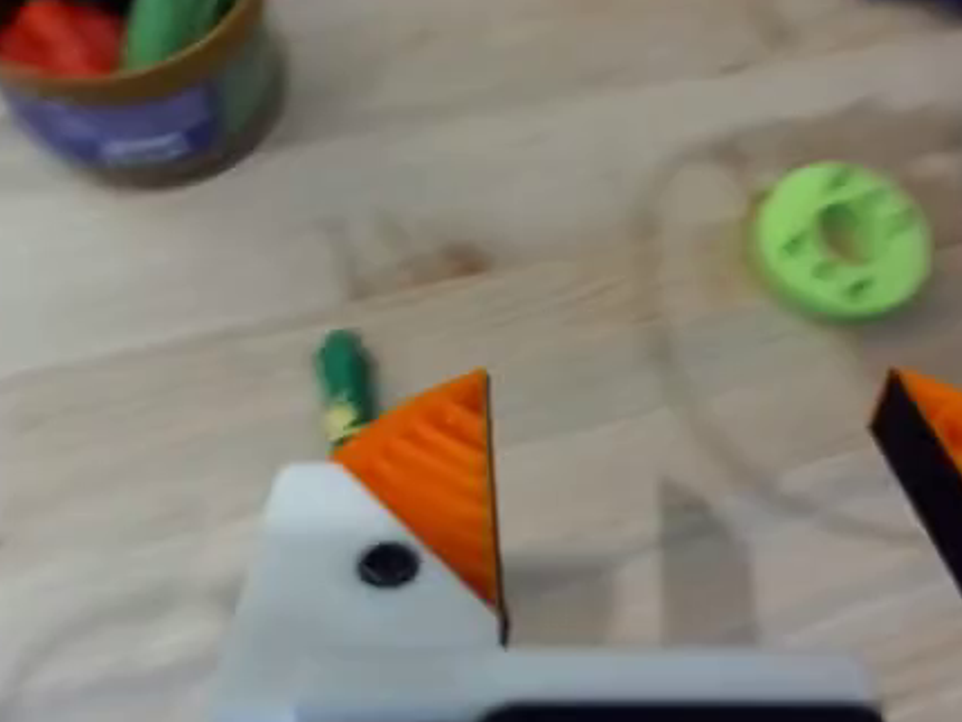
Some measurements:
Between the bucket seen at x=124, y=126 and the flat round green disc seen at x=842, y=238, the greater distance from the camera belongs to the flat round green disc.
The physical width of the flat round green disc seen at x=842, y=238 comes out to 0.096 m.
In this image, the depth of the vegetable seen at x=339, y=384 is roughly 0.364 m.
